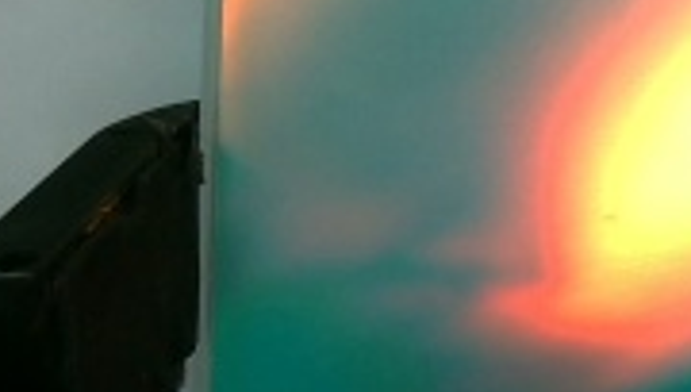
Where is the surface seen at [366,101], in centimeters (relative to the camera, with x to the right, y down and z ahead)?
(0.2, -0.9, 8.2)

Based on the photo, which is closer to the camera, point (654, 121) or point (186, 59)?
point (654, 121)

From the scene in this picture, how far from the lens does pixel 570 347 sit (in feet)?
0.264

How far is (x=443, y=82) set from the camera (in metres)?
0.081

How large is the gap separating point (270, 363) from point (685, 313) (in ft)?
0.134

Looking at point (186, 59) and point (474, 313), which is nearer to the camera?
point (474, 313)

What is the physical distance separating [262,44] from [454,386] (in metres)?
0.038

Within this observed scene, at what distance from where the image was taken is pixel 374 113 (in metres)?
0.082

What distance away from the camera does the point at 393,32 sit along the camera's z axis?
81 mm

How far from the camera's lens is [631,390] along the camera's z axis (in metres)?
0.080

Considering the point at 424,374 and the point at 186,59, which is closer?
the point at 424,374

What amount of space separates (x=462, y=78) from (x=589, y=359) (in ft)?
0.098

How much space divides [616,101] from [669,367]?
26 millimetres

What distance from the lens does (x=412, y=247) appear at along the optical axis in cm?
8.2

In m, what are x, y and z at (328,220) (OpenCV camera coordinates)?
(-0.001, 0.002, 0.083)

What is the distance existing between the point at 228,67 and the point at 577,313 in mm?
42

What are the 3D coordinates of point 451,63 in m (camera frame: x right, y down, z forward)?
(0.010, -0.013, 0.081)

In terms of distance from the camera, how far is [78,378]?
7.2 cm

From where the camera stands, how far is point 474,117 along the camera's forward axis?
8.1 cm

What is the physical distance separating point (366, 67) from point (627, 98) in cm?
2.6

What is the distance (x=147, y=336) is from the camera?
0.083m
